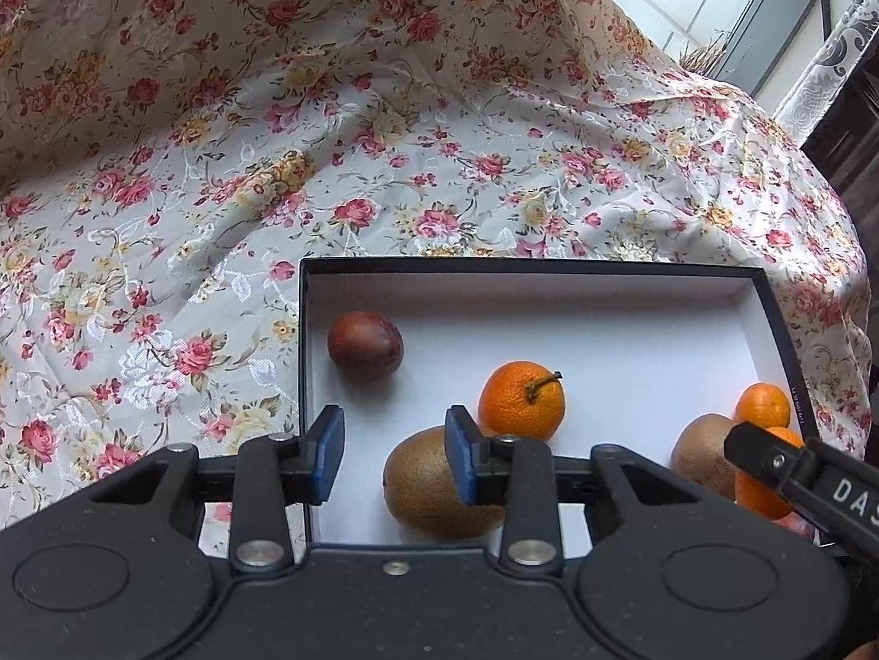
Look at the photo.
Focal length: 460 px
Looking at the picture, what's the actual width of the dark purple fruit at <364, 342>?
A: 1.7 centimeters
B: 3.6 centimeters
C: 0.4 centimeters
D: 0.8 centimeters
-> B: 3.6 centimeters
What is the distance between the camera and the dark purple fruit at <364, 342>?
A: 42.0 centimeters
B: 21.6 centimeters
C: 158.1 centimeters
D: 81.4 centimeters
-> B: 21.6 centimeters
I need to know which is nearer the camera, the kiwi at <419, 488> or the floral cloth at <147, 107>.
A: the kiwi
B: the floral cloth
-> A: the kiwi
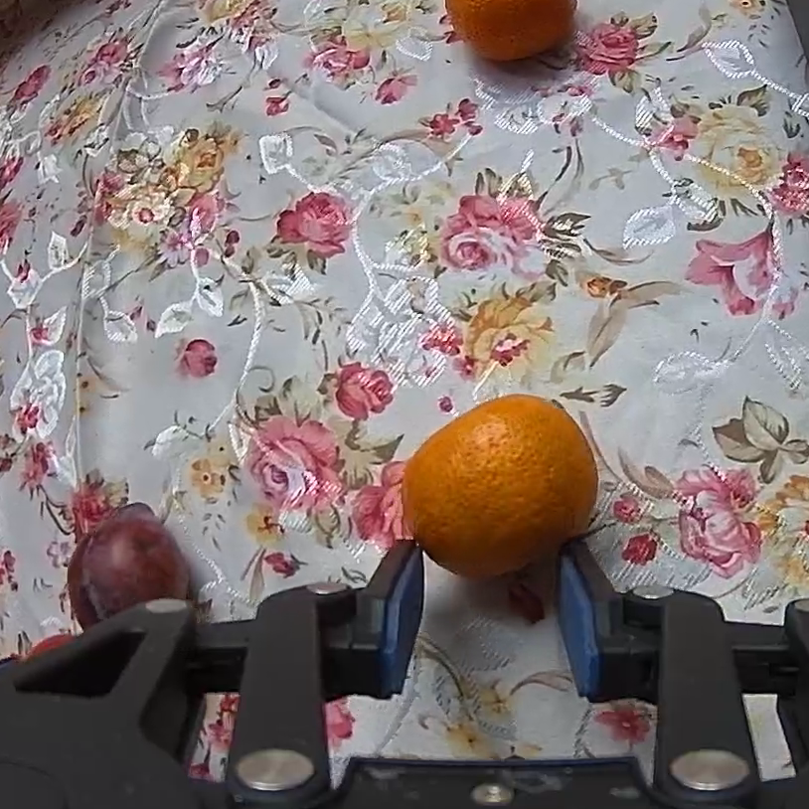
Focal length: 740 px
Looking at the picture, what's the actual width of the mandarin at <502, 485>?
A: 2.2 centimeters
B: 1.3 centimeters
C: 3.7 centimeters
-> C: 3.7 centimeters
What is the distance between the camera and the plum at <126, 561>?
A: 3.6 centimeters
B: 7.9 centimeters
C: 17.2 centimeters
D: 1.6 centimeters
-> C: 17.2 centimeters
